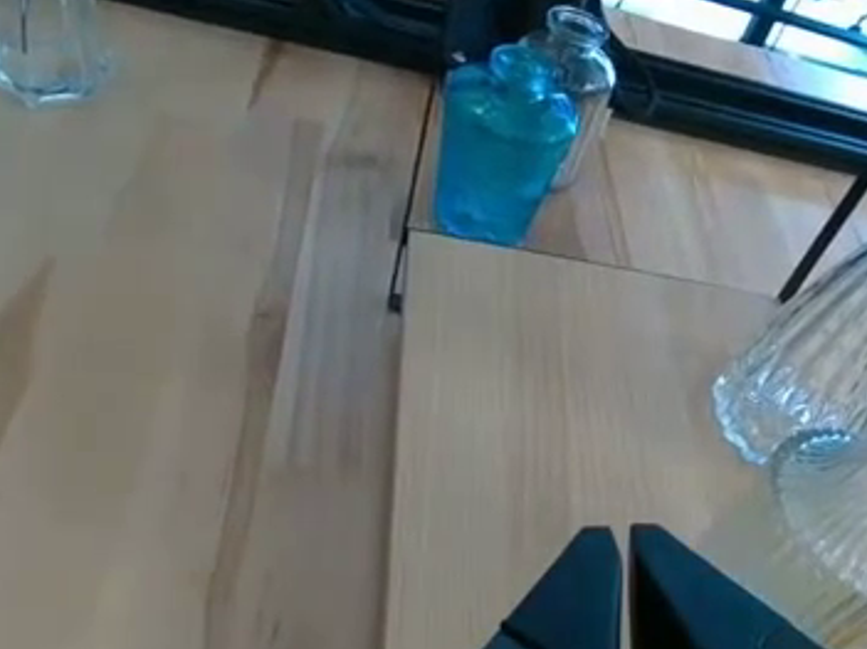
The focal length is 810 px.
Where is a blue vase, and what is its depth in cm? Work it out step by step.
Location: (512, 124)
Opposite edges: (443, 138), (566, 149)
Size in pixels = sqrt((566 - 443)^2 + (149 - 138)^2) = 123 px
Real size: about 6.3 cm
Distance from the camera = focal length * real size / size in pixels = 810 * 6.3 / 123 = 41.5 cm
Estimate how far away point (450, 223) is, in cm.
44.8
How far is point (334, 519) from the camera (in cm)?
32.3
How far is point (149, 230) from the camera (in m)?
0.39
